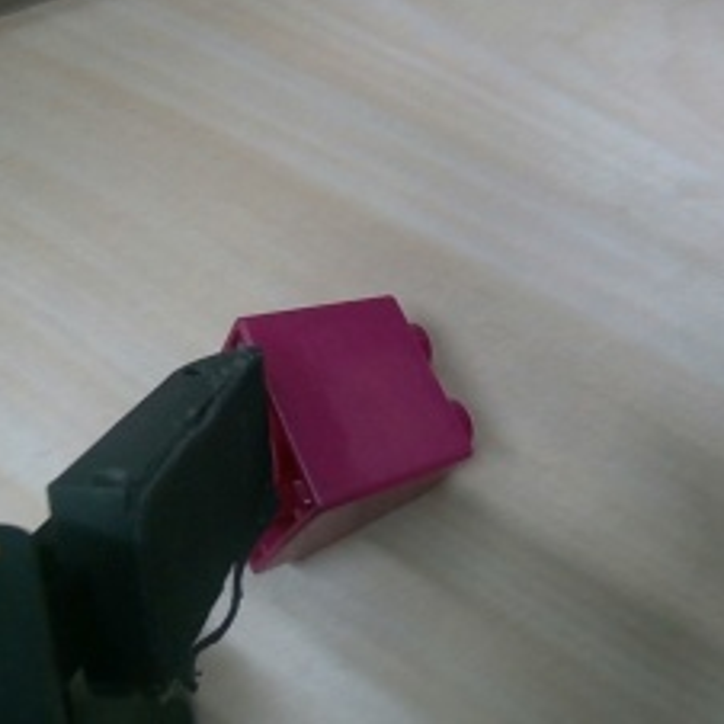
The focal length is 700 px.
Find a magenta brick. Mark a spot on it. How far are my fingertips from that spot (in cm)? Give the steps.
Where the fingertips would meet: at (521, 379), depth: about 11.2 cm
Magenta brick: at (357, 411), depth: about 10.9 cm
Ahead = object depth - fingertip depth = 10.9 - 11.2 = -0.3 cm
Right of the fingertips: about -2.6 cm
Down from the fingertips: about 0.5 cm
Straight-line distance = sqrt(ahead^2 + right^2 + down^2) = sqrt((-0.3)^2 + (-2.6)^2 + 0.5^2) = 2.7 cm
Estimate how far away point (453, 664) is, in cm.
11.5
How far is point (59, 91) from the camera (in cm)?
16.0
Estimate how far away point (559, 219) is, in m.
0.135
